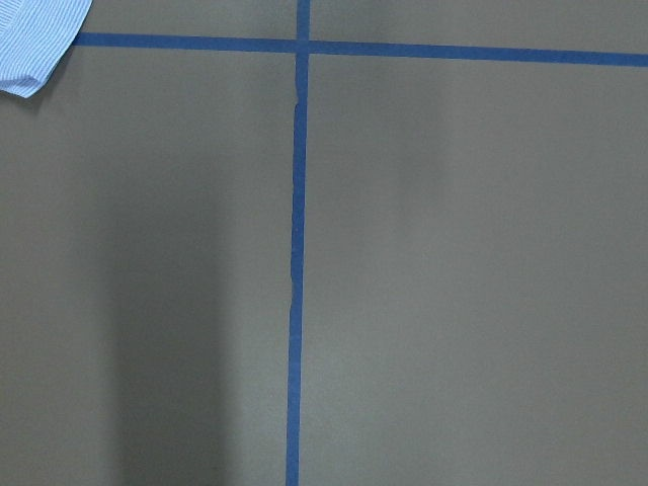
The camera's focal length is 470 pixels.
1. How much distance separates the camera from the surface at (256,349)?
37.3 cm
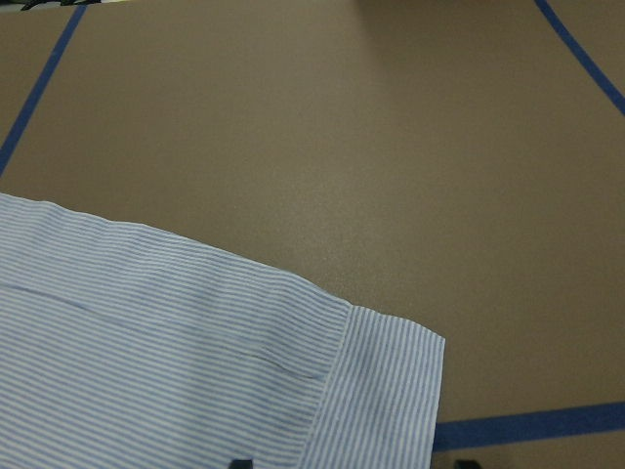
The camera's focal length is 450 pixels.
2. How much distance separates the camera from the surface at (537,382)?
18.4 cm
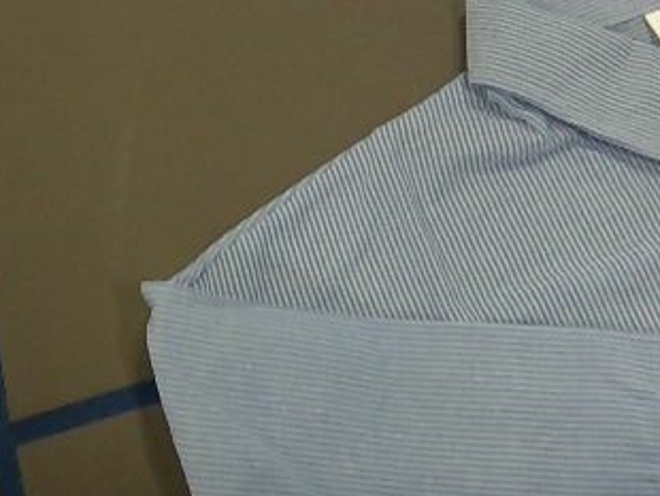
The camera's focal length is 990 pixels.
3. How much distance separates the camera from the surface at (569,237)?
40.0 cm
